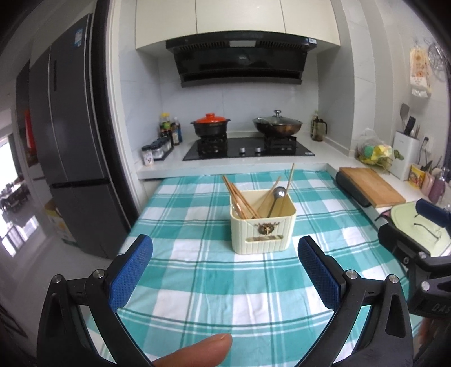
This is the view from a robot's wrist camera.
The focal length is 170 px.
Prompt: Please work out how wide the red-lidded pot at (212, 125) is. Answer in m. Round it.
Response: ~0.20 meters.

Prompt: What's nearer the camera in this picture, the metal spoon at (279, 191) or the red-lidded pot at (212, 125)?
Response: The metal spoon.

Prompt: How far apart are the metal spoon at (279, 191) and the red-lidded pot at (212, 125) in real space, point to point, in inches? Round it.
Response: ~26 inches.

